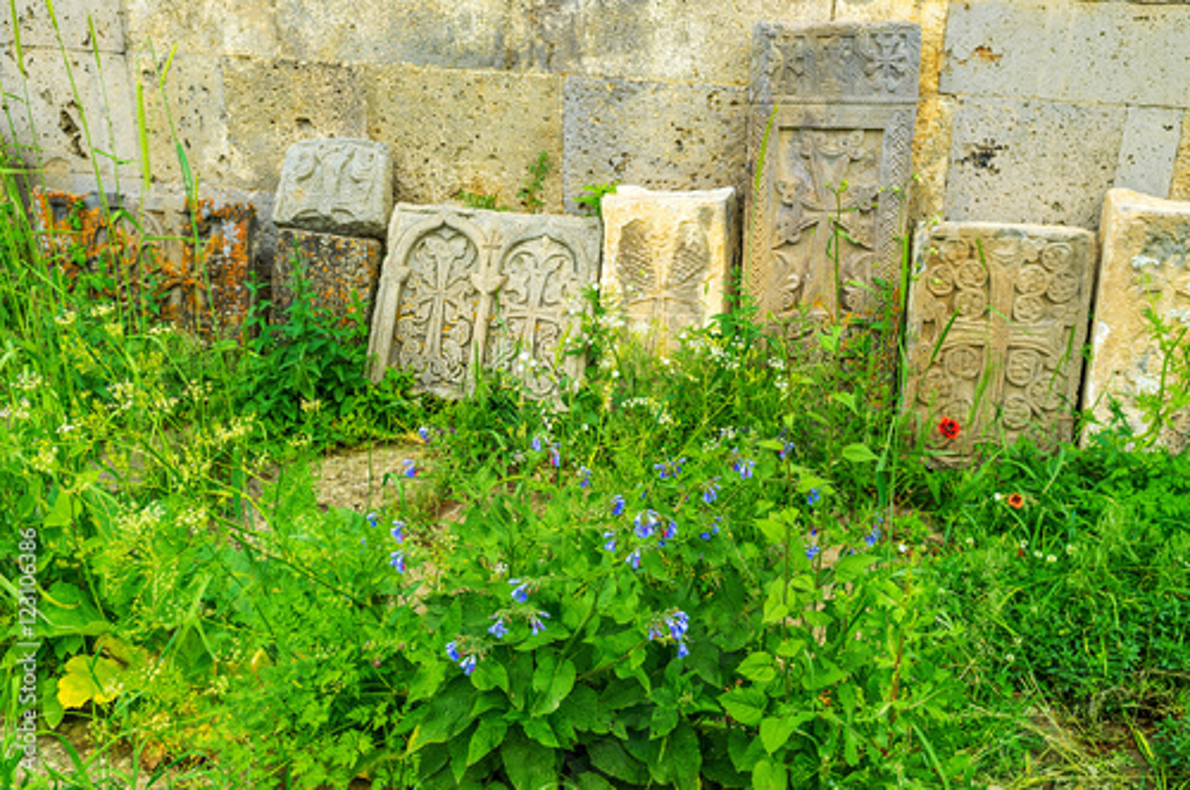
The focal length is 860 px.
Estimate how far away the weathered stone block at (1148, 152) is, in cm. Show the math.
Edge pixels: (1156, 107), (1141, 192)
Real span ~ 34.8 cm
Apparent span = sqrt((1156 - 1141)**2 + (192 - 107)**2) = 86 px
Distance from the camera = focal length * real span / apparent span = 860 * 34.8 / 86 = 348.0 cm
